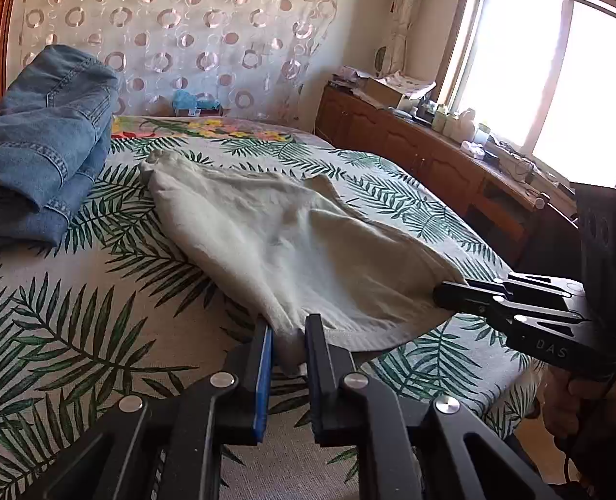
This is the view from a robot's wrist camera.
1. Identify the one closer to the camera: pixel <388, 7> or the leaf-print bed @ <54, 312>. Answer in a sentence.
Comparing pixel <388, 7> with the leaf-print bed @ <54, 312>, the nearer to the camera is the leaf-print bed @ <54, 312>.
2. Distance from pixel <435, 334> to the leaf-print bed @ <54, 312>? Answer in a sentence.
The direct distance between the leaf-print bed @ <54, 312> and pixel <435, 334> works out to 11 inches.
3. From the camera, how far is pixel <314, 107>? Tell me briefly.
Pixel <314, 107> lies at roughly 85 inches from the camera.
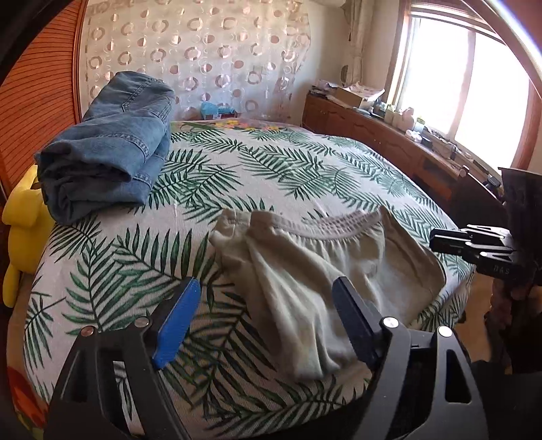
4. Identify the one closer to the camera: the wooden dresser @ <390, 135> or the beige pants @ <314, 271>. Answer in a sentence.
Comparing the wooden dresser @ <390, 135> with the beige pants @ <314, 271>, the nearer to the camera is the beige pants.
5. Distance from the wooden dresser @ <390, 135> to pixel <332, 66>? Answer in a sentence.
The direct distance between pixel <332, 66> and the wooden dresser @ <390, 135> works out to 50 inches.
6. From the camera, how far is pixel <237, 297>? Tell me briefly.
Pixel <237, 297> lies at roughly 6 inches from the camera.
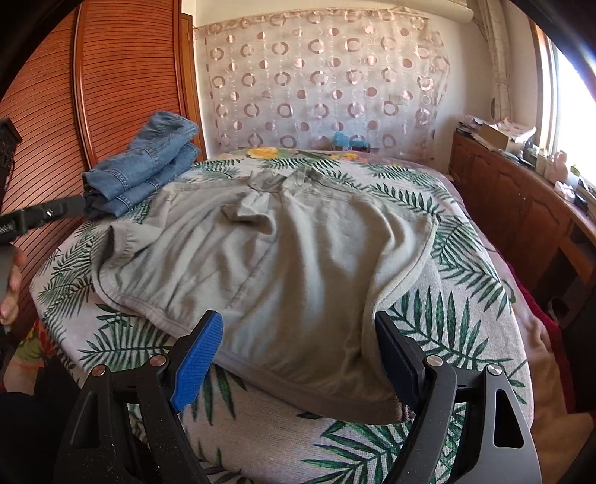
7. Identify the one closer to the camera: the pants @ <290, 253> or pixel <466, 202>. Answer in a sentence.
Comparing the pants @ <290, 253> with pixel <466, 202>, the nearer to the camera is the pants @ <290, 253>.
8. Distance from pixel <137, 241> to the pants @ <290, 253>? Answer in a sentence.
The direct distance between the pants @ <290, 253> and pixel <137, 241> works out to 6 inches.
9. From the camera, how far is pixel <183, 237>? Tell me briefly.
Pixel <183, 237> lies at roughly 8 inches from the camera.
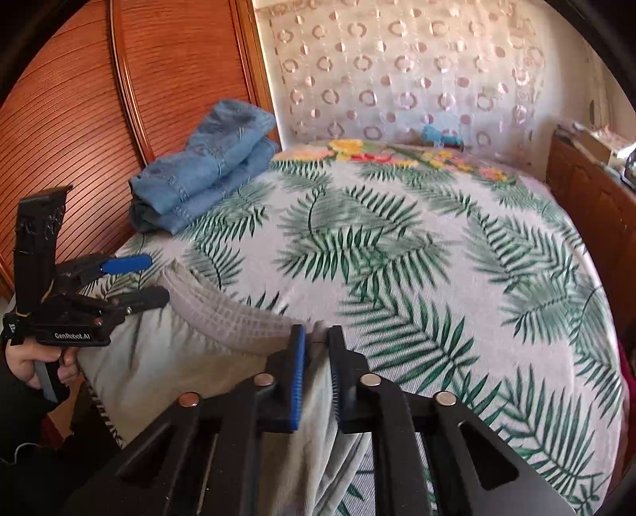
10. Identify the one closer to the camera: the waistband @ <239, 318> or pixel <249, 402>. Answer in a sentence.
Comparing the waistband @ <239, 318> with pixel <249, 402>, the nearer to the camera is pixel <249, 402>.
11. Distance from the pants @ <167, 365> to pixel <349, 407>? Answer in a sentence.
The direct distance between pixel <349, 407> and the pants @ <167, 365> works out to 5 inches.
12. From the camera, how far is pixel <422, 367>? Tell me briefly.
Pixel <422, 367> lies at roughly 5 inches from the camera.
